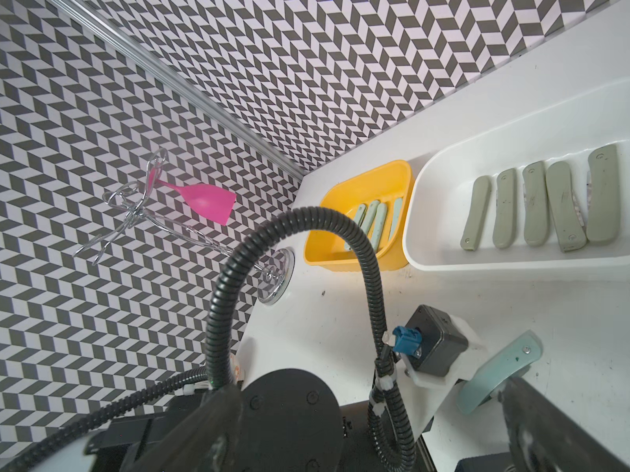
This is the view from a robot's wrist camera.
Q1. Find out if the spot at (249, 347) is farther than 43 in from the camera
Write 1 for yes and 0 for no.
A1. 0

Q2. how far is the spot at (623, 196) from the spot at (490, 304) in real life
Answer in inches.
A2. About 5.9 in.

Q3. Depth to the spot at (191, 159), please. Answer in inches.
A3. About 31.0 in.

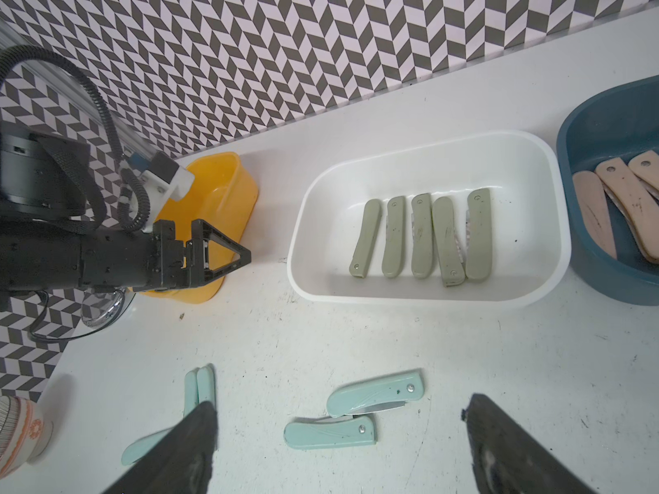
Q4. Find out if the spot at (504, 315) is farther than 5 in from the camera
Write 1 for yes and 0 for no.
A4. 1

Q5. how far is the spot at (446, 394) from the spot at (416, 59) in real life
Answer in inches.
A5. About 17.7 in.

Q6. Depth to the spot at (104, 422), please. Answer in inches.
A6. About 15.3 in.

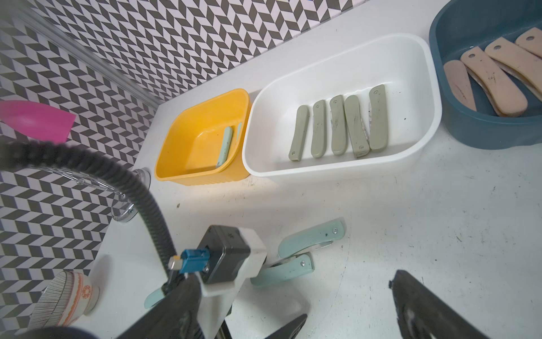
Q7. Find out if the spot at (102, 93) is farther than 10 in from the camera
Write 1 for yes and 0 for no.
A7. 1

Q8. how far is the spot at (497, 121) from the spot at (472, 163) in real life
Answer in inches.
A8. About 2.3 in.

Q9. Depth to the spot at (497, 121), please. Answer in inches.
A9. About 6.3 in.

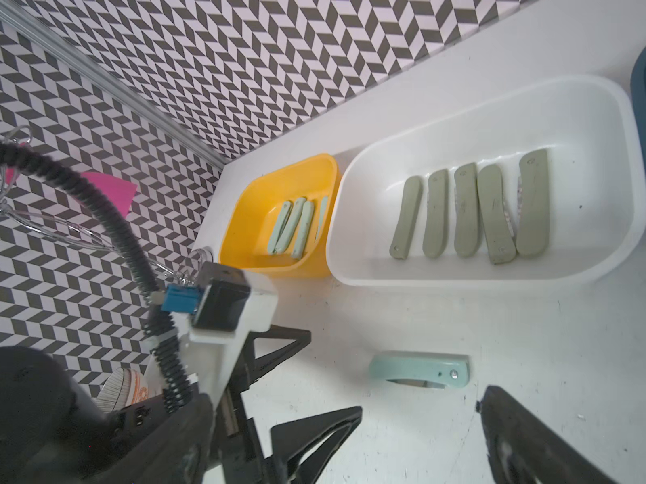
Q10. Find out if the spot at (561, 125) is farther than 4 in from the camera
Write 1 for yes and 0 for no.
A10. 1

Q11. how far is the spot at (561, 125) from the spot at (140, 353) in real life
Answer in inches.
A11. About 34.8 in.

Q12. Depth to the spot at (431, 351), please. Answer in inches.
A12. About 9.8 in.

